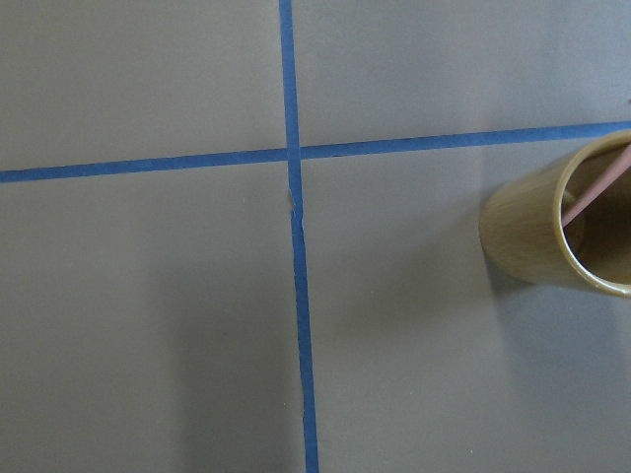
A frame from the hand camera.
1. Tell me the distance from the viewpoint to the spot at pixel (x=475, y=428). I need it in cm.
35 cm
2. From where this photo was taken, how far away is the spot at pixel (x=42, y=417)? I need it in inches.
15 in
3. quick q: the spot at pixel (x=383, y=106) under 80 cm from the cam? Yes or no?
Yes
